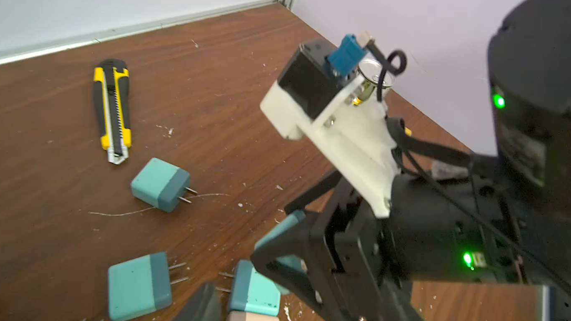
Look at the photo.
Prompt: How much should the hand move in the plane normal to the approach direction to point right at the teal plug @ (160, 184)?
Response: The in-plane displacement from the gripper axis to the teal plug @ (160, 184) amounts to 0.140 m to the left and 0.093 m down.

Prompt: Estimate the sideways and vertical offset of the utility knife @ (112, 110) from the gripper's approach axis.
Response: It's 0.222 m to the left and 0.047 m down in the gripper's frame.

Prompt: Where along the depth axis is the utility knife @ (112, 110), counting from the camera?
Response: About 0.341 m from the camera.

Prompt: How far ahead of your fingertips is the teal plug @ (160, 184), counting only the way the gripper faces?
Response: The teal plug @ (160, 184) is 0.175 m ahead.

